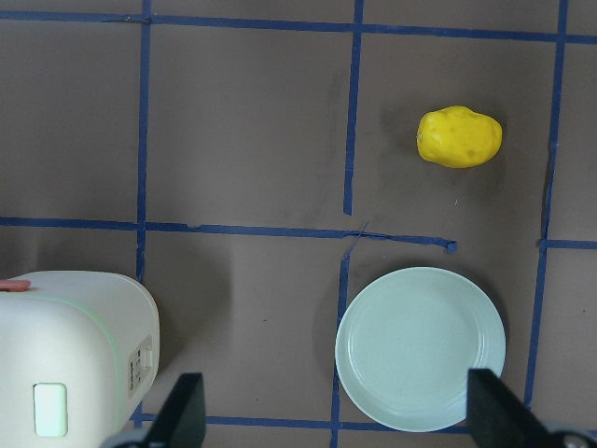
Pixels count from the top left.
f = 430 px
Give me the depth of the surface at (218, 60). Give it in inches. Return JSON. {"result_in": 19.6}
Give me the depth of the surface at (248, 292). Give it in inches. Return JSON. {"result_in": 20.5}
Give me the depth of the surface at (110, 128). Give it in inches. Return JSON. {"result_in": 19.8}
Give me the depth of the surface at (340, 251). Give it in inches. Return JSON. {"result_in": 20.4}
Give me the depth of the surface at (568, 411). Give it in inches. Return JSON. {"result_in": 21.1}
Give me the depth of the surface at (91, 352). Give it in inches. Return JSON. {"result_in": 13.8}
